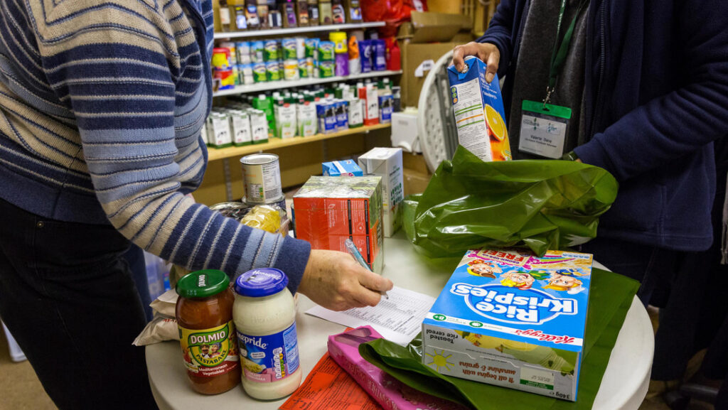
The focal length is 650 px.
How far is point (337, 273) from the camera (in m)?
0.899
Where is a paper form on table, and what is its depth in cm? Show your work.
Position in the image: (386, 315)
Endpoints: (306, 313), (428, 311)
Apparent span = √((428 − 306)² + (313 − 311)²) = 122 px
True span ≈ 19.4 cm
Distance from the camera = focal length × true span / apparent span = 650 × 19.4 / 122 = 103.4 cm
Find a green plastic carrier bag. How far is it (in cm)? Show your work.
Position in the image: (508, 205)
Endpoints: (403, 214), (616, 195)
Apparent span = √((616 − 403)² + (214 − 195)²) = 214 px
True span ≈ 37.2 cm
Distance from the camera = focal length × true span / apparent span = 650 × 37.2 / 214 = 113.0 cm
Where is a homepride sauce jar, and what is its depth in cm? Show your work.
Position in the image: (266, 333)
Endpoints: (259, 269), (274, 399)
Apparent span = √((274 − 259)² + (399 − 269)²) = 131 px
True span ≈ 16.5 cm
Distance from the camera = focal length × true span / apparent span = 650 × 16.5 / 131 = 81.9 cm
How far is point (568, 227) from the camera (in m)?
1.129
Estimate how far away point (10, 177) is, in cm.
98.7
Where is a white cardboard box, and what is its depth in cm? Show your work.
Position in the image: (389, 182)
Endpoints: (380, 147), (394, 234)
Apparent span = √((394 − 380)² + (234 − 147)²) = 88 px
True span ≈ 17.6 cm
Distance from the camera = focal length × true span / apparent span = 650 × 17.6 / 88 = 130.0 cm
